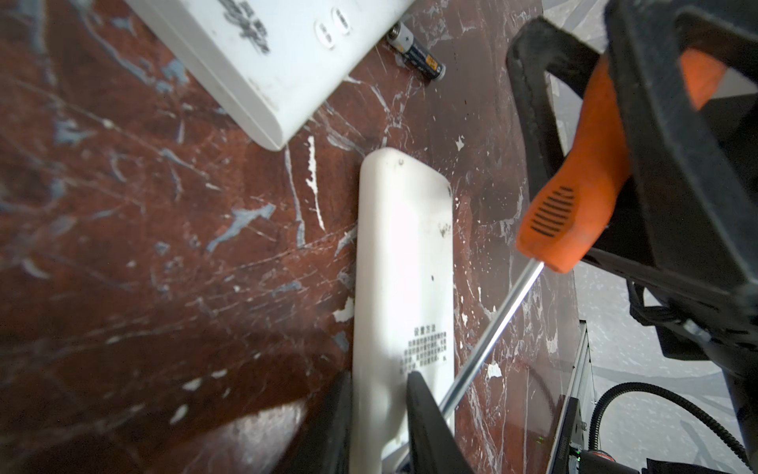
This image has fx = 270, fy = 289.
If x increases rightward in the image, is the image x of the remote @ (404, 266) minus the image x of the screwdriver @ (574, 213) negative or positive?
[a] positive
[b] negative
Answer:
[b]
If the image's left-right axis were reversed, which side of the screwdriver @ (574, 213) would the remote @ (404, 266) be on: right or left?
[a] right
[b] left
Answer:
[a]
